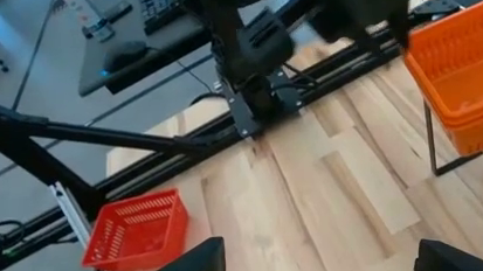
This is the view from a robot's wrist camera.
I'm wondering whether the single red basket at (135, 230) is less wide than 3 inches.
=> No.
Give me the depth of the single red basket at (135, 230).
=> 25.5 inches.
